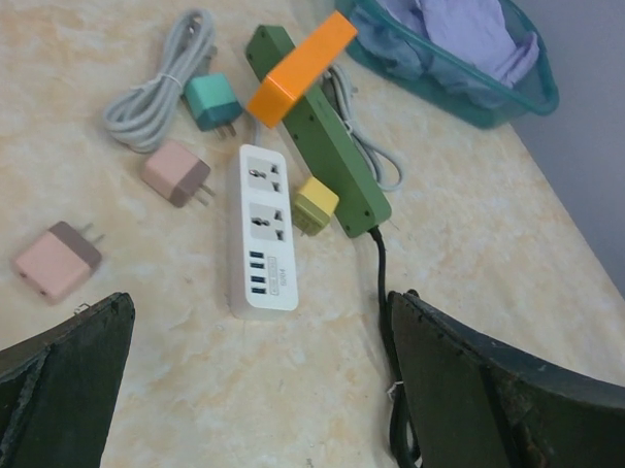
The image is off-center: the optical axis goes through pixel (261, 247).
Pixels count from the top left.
Assuming camera axes x right, y up, z backward, what's the position vector of the orange power strip with respect to the gripper fingertips, in millimeters?

[32, 172, -237]

